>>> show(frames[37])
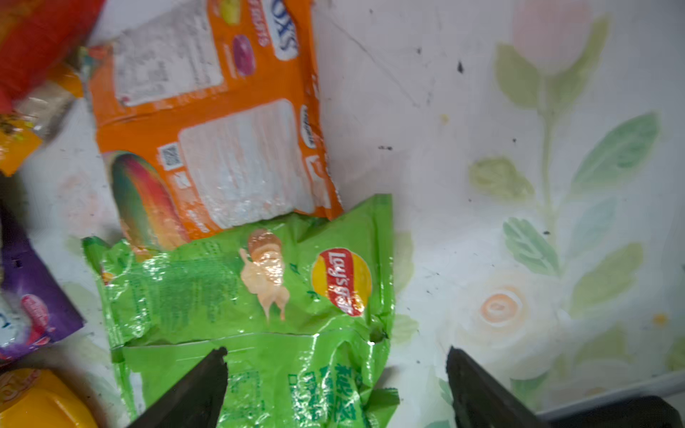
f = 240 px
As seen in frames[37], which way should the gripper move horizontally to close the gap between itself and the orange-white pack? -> left
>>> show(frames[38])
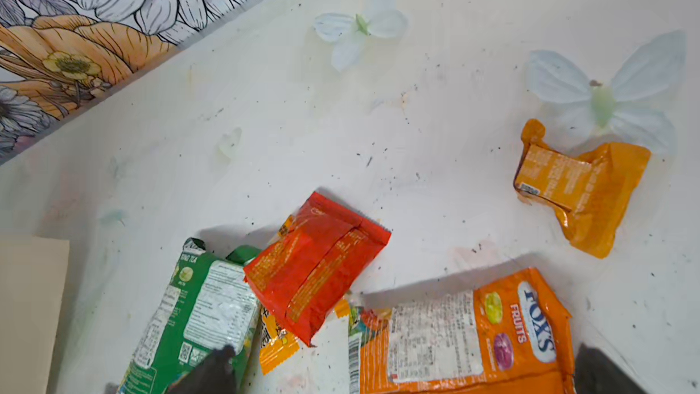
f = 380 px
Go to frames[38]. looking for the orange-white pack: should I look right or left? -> right
